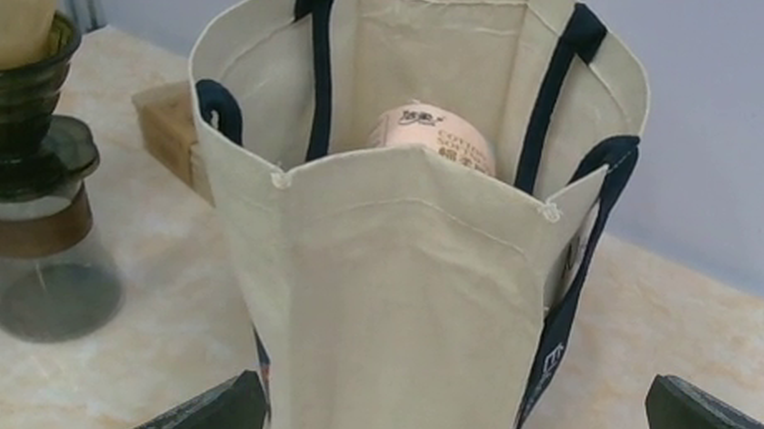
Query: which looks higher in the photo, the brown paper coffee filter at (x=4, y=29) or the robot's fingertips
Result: the brown paper coffee filter at (x=4, y=29)
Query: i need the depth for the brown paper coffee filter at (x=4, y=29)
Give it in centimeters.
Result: 32.3
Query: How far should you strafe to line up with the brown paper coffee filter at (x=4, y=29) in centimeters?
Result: 23.1 to the left
